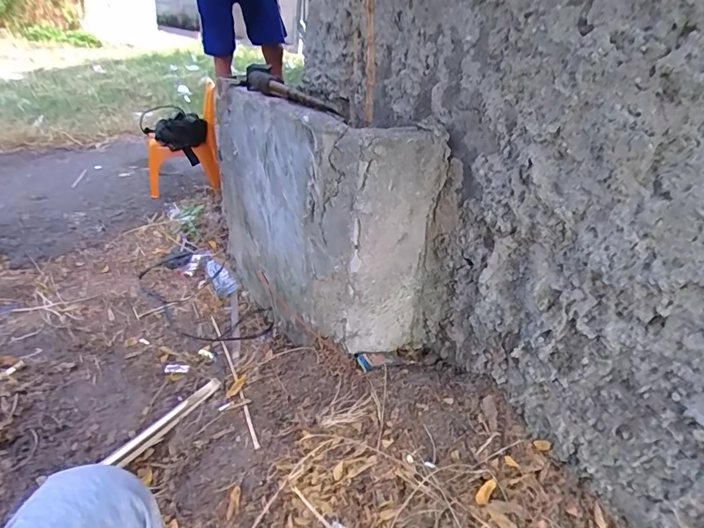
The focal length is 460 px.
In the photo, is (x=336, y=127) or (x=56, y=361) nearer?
(x=336, y=127)

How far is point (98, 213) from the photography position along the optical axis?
171.5 cm

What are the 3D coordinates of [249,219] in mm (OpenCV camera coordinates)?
(-296, -127, 1318)

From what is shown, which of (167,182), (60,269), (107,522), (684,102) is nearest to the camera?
(107,522)

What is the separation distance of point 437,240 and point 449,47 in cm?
40.2

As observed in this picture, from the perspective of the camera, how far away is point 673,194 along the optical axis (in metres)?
0.648

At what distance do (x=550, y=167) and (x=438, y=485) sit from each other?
2.018 ft

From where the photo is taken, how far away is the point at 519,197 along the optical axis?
84.1cm

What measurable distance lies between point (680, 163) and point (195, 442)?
99.3cm

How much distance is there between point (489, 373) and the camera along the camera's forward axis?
1.012 meters

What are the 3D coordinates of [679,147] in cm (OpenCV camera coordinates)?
(45.3, -16.1, 63.3)

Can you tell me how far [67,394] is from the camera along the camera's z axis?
1.075m

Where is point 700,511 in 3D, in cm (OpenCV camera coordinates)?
(53.4, 38.0, 70.3)

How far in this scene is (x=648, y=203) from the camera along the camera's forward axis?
0.674 m

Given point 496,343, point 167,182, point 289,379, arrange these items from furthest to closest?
point 167,182 → point 289,379 → point 496,343

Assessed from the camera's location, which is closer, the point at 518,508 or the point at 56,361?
the point at 518,508

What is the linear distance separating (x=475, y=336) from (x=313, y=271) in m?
0.392

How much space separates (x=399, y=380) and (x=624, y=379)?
446mm

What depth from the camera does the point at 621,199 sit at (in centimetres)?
70.2

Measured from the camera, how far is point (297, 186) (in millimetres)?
1004

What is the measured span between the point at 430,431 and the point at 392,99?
754 millimetres

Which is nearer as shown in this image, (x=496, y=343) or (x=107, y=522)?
(x=107, y=522)

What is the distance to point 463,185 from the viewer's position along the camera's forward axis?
0.959 metres
